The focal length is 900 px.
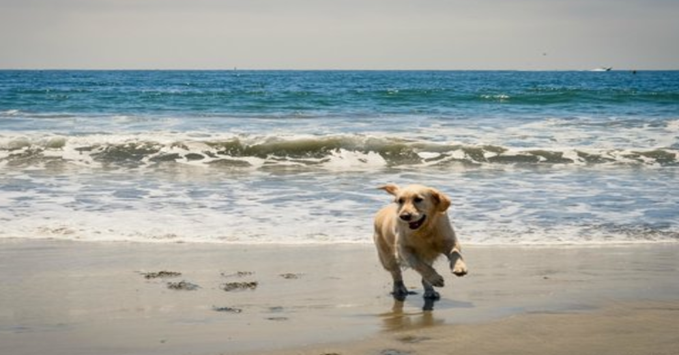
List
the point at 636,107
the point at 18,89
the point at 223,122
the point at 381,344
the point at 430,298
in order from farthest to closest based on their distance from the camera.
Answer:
the point at 18,89 > the point at 636,107 > the point at 223,122 > the point at 430,298 > the point at 381,344

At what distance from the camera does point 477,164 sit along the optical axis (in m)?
16.2

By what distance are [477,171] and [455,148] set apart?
9.50 ft

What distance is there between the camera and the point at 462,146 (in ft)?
58.7

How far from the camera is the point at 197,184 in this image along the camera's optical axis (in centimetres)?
1347

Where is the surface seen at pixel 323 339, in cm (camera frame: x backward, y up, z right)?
(-519, -93, -9)

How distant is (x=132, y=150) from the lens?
59.5ft

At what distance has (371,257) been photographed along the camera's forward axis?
8044 millimetres

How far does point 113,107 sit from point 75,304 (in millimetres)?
26771

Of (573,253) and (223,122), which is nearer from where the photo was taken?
(573,253)

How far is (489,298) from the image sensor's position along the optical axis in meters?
6.36

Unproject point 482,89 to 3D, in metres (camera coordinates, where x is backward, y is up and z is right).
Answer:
(-46.45, 4.52, 7.35)

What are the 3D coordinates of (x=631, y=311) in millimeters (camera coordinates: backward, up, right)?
(-5813, -854, 1869)

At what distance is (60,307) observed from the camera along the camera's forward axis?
19.9 ft

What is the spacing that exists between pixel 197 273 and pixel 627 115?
23.0m

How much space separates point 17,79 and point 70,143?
53.7m

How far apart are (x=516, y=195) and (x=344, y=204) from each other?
238cm

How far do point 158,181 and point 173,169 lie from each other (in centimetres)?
188

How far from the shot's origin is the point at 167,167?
16178mm

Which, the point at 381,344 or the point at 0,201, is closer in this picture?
the point at 381,344

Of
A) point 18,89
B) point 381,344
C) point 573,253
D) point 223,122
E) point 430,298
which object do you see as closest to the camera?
point 381,344

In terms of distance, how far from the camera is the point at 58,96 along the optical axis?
37.8 m
